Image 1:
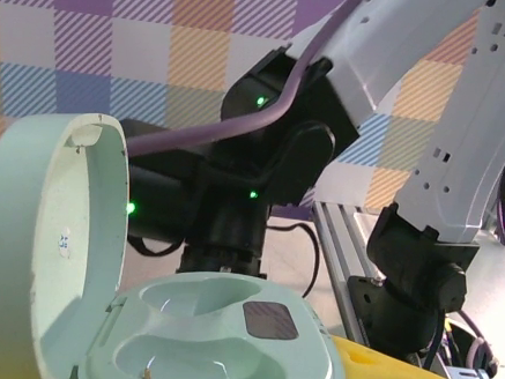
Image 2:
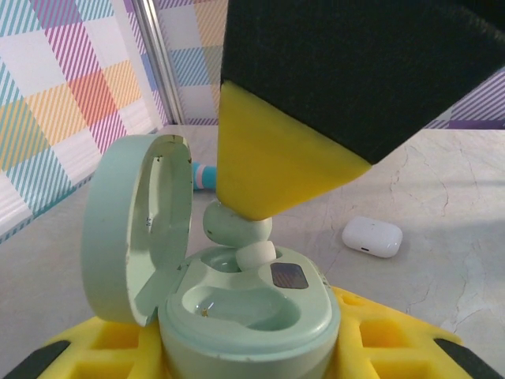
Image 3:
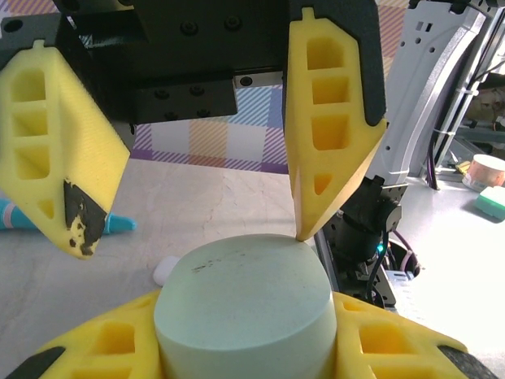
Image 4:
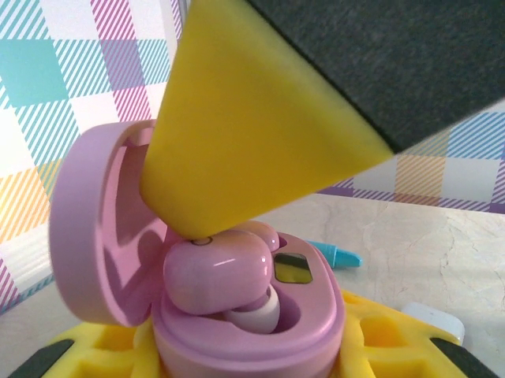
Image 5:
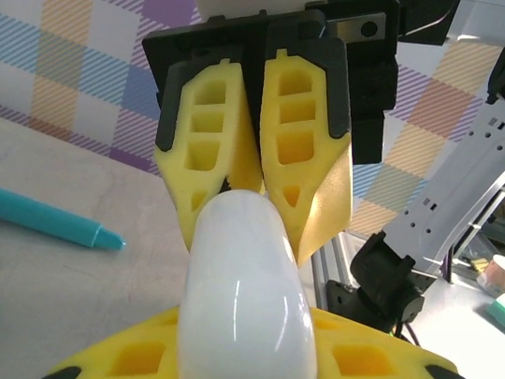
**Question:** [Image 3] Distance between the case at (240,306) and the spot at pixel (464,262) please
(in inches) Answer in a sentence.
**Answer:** The distance is about 22.7 inches.

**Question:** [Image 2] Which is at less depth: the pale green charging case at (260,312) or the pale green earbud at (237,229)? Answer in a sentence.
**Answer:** The pale green charging case is nearer.

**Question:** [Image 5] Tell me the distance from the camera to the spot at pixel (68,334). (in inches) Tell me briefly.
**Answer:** Roughly 13.9 inches from the viewpoint.

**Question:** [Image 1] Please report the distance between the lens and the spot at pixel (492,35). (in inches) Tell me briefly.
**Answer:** Close to 14.5 inches.

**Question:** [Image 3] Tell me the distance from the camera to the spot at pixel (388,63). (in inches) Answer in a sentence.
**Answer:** The spot at pixel (388,63) sits about 25.9 inches away.

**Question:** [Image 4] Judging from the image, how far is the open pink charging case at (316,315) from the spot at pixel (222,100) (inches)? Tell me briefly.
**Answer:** 1.6 inches

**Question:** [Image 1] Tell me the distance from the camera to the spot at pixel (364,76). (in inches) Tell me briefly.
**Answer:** About 11.2 inches.

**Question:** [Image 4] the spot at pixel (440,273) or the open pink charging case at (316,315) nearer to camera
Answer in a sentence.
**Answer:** The nearer one is the open pink charging case at (316,315).

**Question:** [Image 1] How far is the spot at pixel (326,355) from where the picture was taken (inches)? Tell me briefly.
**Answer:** About 3.1 inches from the camera.

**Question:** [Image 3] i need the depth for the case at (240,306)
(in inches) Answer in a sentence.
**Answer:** It's 2.4 inches away.

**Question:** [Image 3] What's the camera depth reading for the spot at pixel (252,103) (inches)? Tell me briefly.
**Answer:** About 27.5 inches from the camera.

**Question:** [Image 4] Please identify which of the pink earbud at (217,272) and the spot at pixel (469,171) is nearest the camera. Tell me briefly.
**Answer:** Closer: the pink earbud at (217,272)

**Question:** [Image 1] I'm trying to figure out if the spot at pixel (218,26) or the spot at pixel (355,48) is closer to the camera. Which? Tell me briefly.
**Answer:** The spot at pixel (355,48), it seems.

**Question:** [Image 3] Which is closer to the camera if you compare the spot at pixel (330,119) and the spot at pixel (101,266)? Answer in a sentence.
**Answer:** The spot at pixel (330,119) is in front.

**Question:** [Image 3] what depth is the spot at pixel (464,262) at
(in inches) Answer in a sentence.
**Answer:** Its depth is about 20.2 inches.

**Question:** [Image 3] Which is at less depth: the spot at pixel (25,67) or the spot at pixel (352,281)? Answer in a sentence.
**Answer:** The spot at pixel (25,67) is closer to the camera.

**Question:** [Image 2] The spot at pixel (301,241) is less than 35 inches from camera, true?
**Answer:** Yes.

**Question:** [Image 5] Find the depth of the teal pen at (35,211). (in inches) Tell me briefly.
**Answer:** Estimated at 17.4 inches.

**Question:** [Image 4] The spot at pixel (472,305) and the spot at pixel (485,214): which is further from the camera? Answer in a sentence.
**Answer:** The spot at pixel (485,214) sits farther back.

